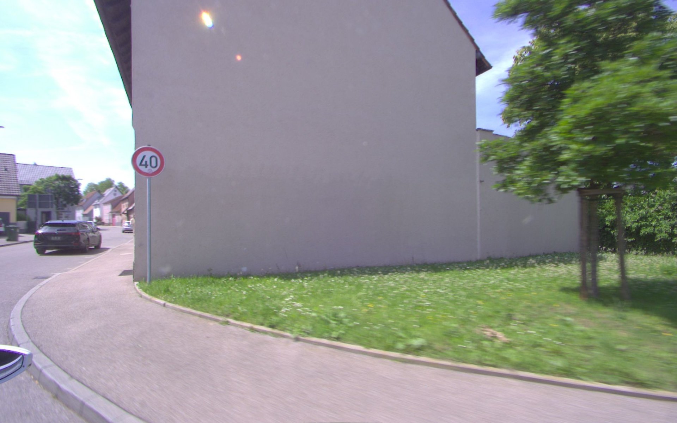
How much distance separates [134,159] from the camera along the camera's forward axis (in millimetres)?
6818

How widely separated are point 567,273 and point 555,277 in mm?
401

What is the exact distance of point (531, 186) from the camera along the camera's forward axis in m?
5.04

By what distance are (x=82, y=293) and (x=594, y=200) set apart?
899 cm

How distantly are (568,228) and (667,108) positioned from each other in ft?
44.6

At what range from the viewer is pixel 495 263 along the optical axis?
10.3m

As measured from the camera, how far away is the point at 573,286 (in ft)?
21.1

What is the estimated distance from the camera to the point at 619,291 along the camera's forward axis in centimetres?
576

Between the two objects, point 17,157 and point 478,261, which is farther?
point 17,157

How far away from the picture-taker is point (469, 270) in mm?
8720

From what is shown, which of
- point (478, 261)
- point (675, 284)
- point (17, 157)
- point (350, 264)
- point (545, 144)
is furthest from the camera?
point (17, 157)

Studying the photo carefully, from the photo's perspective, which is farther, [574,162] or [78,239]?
[78,239]

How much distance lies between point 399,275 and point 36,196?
46.2 meters

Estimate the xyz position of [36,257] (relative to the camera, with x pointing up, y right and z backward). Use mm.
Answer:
(-1477, -11639, -13305)

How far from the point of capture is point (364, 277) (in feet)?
24.2

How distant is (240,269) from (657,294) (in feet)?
26.2

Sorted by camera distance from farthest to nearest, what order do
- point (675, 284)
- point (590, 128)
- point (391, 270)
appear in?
point (391, 270) → point (675, 284) → point (590, 128)

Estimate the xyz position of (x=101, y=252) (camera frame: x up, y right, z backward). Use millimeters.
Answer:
(-1535, -10931, -15939)

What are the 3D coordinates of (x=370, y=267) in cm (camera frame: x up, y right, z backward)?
(-135, 88, -980)

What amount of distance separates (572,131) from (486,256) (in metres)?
8.01

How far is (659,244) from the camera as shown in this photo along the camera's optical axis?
551 inches

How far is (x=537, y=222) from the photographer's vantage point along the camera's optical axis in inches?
533
